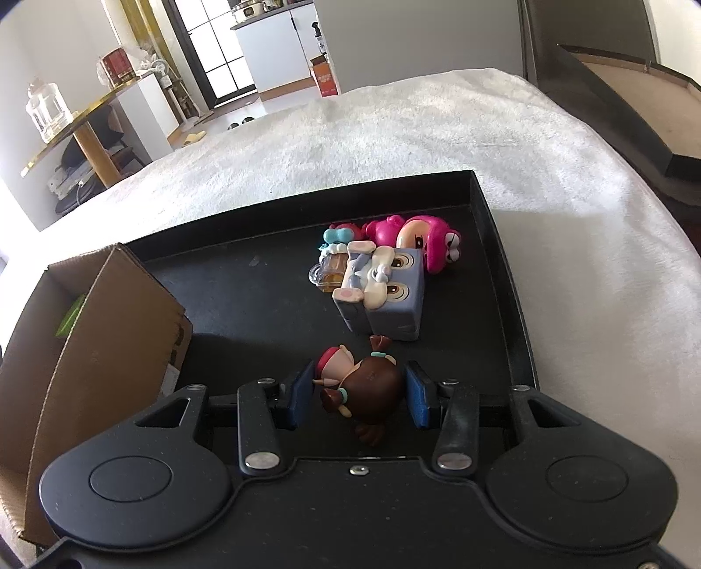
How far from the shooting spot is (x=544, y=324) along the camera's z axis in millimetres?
173

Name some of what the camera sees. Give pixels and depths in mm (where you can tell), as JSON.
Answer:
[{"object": "dark headboard", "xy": [584, 33]}, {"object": "blue-grey block toy", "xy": [389, 298], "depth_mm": 170}, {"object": "cup", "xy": [332, 258], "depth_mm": 221}, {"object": "black tray", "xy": [503, 280], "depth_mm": 179}]

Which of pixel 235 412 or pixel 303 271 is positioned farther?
pixel 303 271

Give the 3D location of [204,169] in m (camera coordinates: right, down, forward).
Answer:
(-0.267, -0.205, 0.491)

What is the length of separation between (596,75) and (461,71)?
0.849 ft

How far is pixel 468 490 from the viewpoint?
0.158 feet

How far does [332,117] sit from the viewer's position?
0.477 metres

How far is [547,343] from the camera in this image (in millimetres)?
165

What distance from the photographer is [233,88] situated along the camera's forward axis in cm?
257.4

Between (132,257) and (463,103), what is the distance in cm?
44.0

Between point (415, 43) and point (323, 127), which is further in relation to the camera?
point (415, 43)

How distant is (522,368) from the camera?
147 mm

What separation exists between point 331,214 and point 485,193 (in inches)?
5.40

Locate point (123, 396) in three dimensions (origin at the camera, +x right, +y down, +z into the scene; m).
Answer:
(-0.139, 0.064, 0.148)

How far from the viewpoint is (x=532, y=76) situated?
44.96 inches

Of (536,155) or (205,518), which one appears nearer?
(205,518)

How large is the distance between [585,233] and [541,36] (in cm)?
54.7

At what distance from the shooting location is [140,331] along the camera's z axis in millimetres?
171
